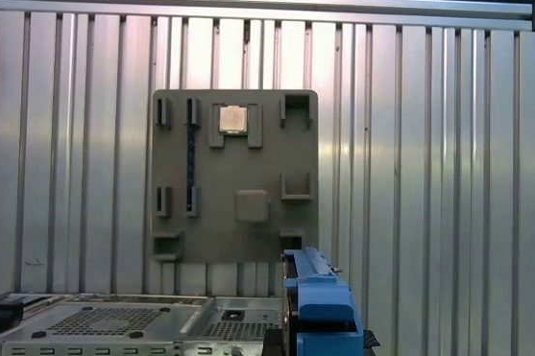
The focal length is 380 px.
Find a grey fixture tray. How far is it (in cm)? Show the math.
Location: (265, 156)
Edge pixels: (231, 89), (231, 262)
Apparent size = 262 - 89 = 173 px
Actual size ~ 21.7 cm
Distance = focal length * actual size / apparent size = 380 * 21.7 / 173 = 47.7 cm
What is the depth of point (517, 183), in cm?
50.0
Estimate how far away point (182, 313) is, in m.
0.40
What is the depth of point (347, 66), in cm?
49.6
